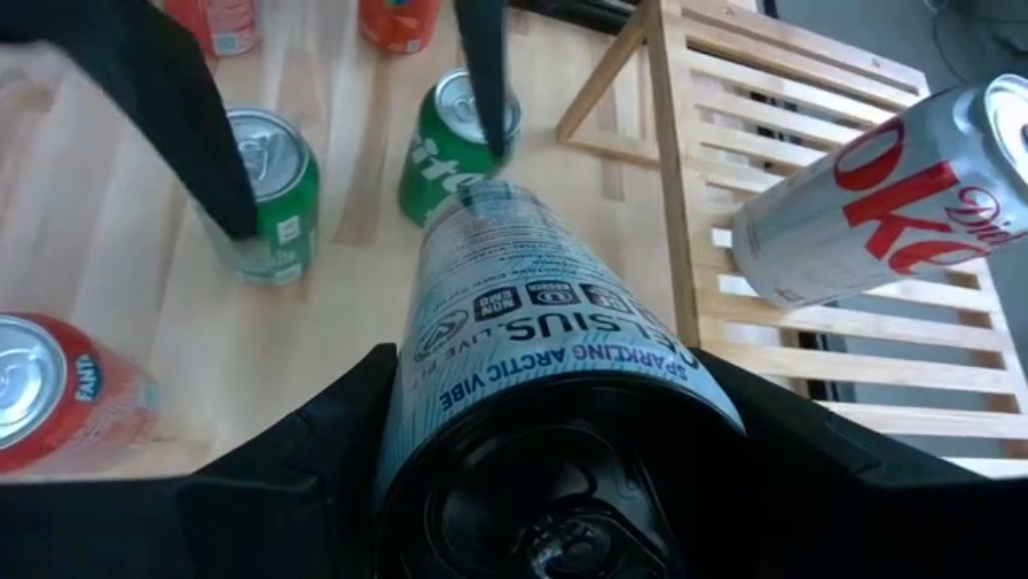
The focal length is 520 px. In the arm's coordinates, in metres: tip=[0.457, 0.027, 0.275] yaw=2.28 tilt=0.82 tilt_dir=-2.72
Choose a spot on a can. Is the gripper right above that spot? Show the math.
Can: at (538, 362)
Where the gripper would land: (561, 374)
Error right in the picture ≈ -0.020 m
Error up in the picture ≈ -0.009 m (measured parallel to the ground, though from here the point appears above the landing spot)
Picture right, in the arm's axes = (cos(yaw), sin(yaw)) = (cos(2.28), sin(2.28)) = (-0.651, 0.759)
Picture up, in the arm's axes = (-sin(yaw), cos(yaw)) = (-0.759, -0.651)
Move = error right × picture right + error up × picture up = -0.020 × (-0.651, 0.759) + (-0.009) × (-0.759, -0.651) = (0.020, -0.009) m
New position = tip + move = (0.457, 0.027) + (0.020, -0.009) = (0.477, 0.018) m
Length of the move = √(0.020² + (-0.009)²) = 0.022 m
Lined up (within 0.02 m)? 0.022 ≥ 0.02, so no
